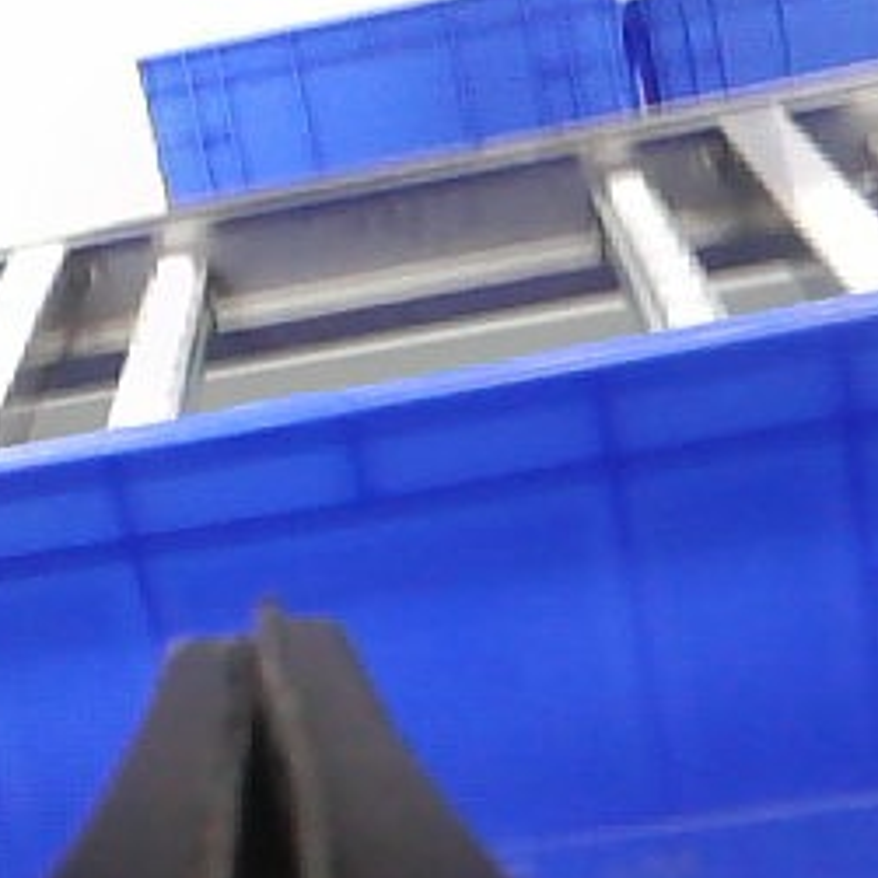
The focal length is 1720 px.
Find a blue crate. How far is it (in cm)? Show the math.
Pixel: (299, 103)
Opposite edges: (156, 134), (615, 39)
Span in the image = √((615 − 156)² + (134 − 39)²) = 469 px
Physical span ≈ 41.8 cm
Distance from the camera = focal length × physical span / span in the image = 1720 × 41.8 / 469 = 153.3 cm
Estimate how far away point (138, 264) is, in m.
1.19
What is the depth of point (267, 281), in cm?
118.9
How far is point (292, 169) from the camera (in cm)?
156.5
